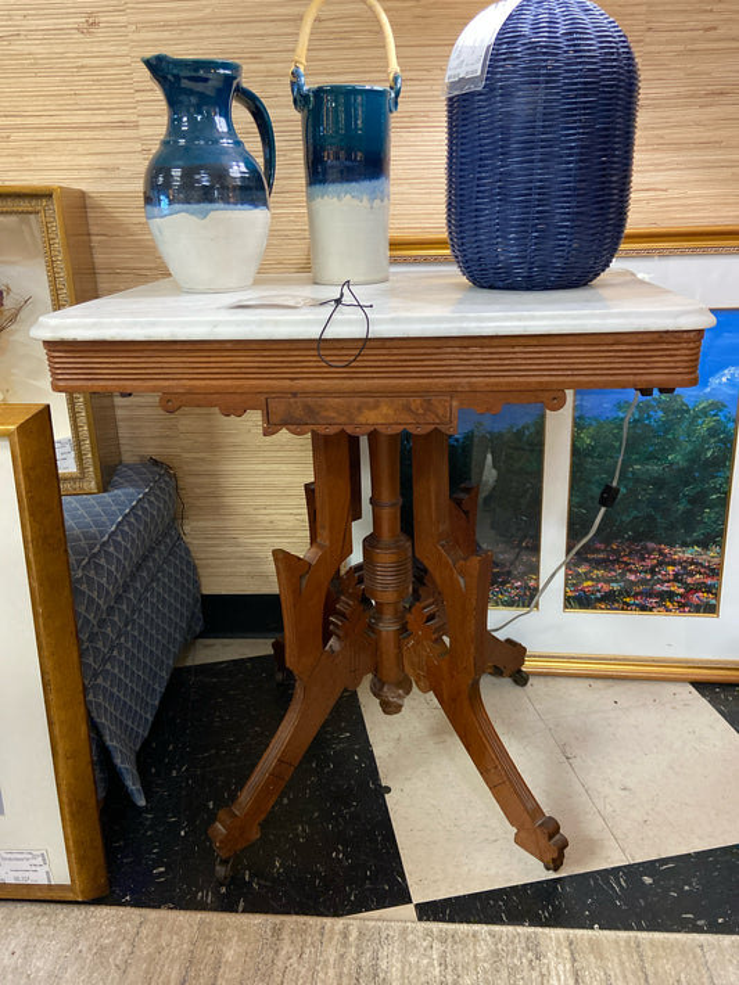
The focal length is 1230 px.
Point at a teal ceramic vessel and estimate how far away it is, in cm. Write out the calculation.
Position in the image: (207, 176)
Edge pixels: (201, 60), (215, 290)
Apparent size = sqrt((215 - 201)^2 + (290 - 60)^2) = 230 px
Real size ≈ 25.2 cm
Distance from the camera = focal length * real size / apparent size = 1230 * 25.2 / 230 = 134.8 cm
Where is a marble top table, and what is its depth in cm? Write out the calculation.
Position in the image: (381, 403)
Edge pixels: (359, 287), (537, 858)
Apparent size = sqrt((537 - 359)^2 + (858 - 287)^2) = 598 px
Real size ≈ 60.8 cm
Distance from the camera = focal length * real size / apparent size = 1230 * 60.8 / 598 = 125.1 cm
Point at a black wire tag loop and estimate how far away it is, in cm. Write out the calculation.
Position in the image: (327, 323)
Edge pixels: (337, 369), (350, 280)
Apparent size = sqrt((350 - 337)^2 + (369 - 280)^2) = 90 px
Real size ≈ 8.9 cm
Distance from the camera = focal length * real size / apparent size = 1230 * 8.9 / 90 = 121.6 cm
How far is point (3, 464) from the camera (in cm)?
131.5
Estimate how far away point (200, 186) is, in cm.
131.2
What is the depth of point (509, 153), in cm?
127.5
